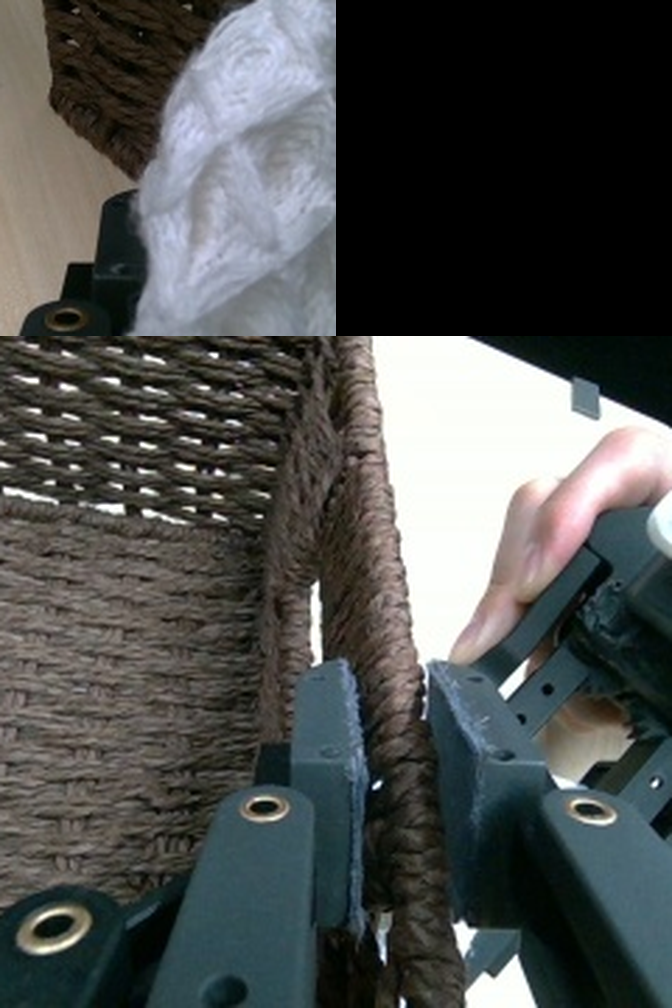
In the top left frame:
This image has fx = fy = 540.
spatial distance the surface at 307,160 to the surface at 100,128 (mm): 106
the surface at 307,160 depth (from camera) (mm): 64
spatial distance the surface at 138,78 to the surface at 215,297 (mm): 92
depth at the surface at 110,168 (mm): 166
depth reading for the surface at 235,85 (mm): 66
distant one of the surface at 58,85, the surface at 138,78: surface at 58,85
